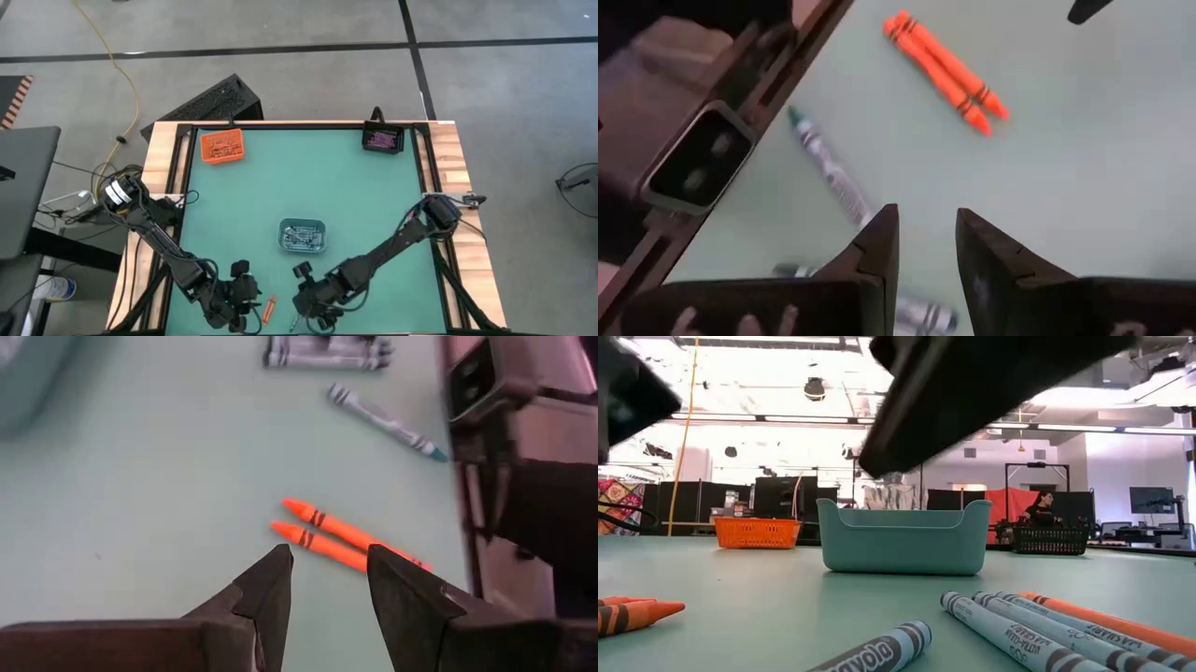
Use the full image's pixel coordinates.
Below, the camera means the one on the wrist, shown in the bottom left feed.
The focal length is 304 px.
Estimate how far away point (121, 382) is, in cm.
17.1
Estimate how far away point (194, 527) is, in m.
0.152
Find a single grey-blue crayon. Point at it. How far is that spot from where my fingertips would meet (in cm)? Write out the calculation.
Where the fingertips would meet: pixel (329, 559), depth ≈ 11.0 cm
Single grey-blue crayon: pixel (383, 424), depth ≈ 20.0 cm
Ahead = object depth − fingertip depth = 20.0 − 11.0 = 9.0 cm
Right of the fingertips ≈ 4.4 cm
Down from the fingertips ≈ -7.4 cm
Distance = √(ahead² + right² + down²) = √(9.0² + 4.4² + (-7.4)²) = 12.5 cm
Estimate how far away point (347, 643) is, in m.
0.149
